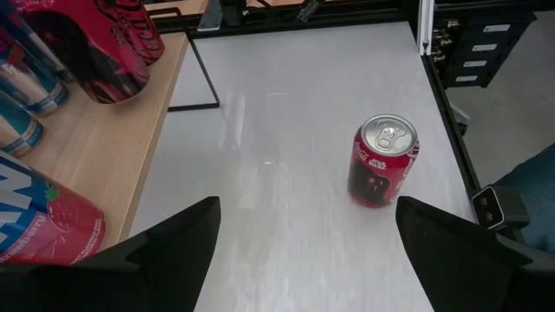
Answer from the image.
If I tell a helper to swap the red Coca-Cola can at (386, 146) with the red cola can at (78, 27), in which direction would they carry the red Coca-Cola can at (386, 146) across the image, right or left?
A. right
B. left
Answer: B. left
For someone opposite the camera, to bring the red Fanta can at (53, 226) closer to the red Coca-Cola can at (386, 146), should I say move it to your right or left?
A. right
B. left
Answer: B. left
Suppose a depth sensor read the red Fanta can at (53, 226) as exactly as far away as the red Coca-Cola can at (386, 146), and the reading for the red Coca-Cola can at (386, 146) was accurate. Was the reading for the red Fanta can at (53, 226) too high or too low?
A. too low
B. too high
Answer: B. too high
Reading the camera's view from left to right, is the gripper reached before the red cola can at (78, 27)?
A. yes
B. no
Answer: B. no
